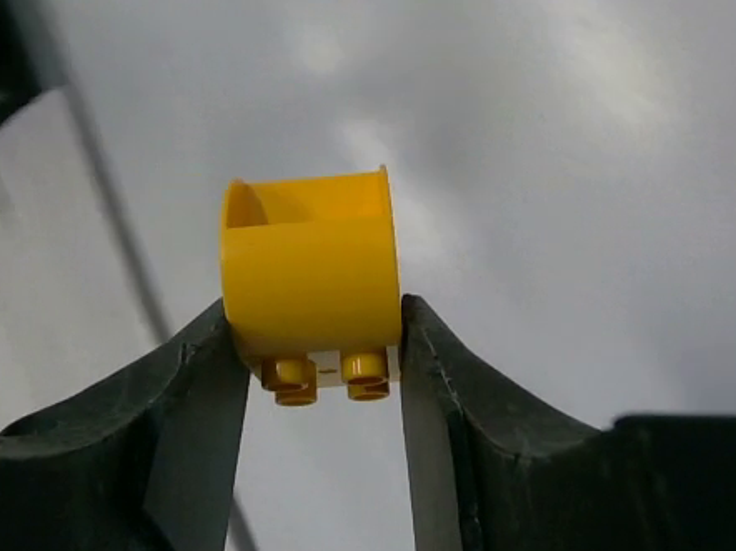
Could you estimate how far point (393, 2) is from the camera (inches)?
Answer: 14.8 in
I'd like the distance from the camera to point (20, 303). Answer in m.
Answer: 0.505 m
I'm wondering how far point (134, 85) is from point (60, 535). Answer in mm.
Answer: 454 mm
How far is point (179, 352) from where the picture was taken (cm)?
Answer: 10.5 cm
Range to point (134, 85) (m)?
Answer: 0.456 m
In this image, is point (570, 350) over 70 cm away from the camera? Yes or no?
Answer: no
